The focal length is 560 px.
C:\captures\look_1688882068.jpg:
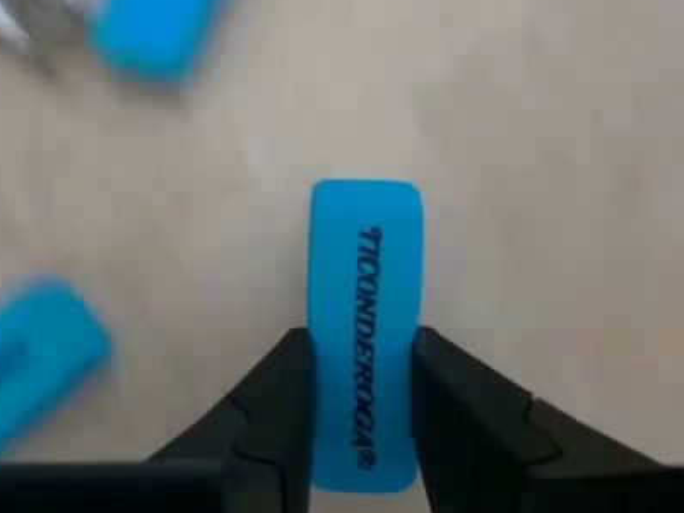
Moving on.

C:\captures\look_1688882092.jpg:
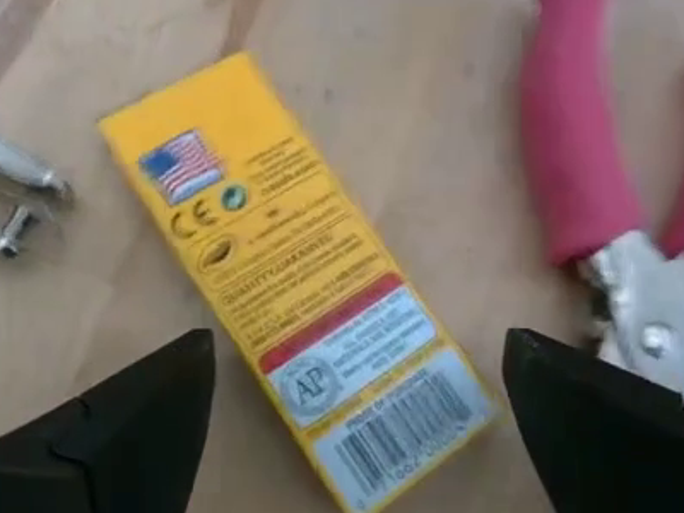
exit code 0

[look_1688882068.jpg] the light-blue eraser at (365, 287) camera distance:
4 inches
